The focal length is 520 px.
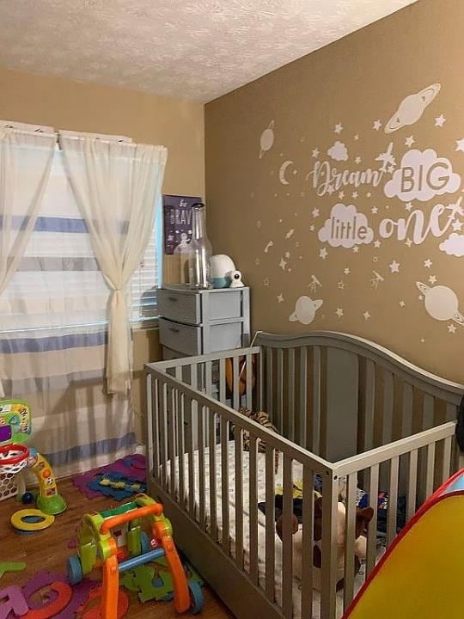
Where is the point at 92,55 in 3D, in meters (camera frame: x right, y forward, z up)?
(-0.68, 2.54, 1.24)

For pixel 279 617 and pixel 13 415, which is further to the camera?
pixel 13 415

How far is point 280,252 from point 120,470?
1592 mm

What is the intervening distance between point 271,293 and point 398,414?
1.02m

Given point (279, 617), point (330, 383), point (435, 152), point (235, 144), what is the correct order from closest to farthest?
point (279, 617) → point (435, 152) → point (330, 383) → point (235, 144)

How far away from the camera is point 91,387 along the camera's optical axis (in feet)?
10.4

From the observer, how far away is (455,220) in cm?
196

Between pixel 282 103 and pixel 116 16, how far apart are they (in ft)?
3.18

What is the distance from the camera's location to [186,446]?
2.79 m

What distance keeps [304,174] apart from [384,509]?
1603 millimetres

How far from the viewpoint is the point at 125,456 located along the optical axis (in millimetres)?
3279

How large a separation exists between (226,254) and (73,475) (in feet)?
5.33

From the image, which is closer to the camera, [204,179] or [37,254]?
[37,254]

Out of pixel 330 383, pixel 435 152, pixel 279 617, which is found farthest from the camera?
pixel 330 383

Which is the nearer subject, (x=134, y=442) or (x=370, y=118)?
(x=370, y=118)

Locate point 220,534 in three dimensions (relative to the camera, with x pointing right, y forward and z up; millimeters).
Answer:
(-45, 2029, -878)

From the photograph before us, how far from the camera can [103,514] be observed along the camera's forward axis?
2023mm

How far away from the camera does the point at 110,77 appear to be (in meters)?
2.86

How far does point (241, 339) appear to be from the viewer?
3.07 meters

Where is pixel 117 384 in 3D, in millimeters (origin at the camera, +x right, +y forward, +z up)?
(-693, 3139, -454)

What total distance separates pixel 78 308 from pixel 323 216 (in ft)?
4.95

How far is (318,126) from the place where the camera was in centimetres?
253

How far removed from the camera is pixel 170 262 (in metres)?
3.38
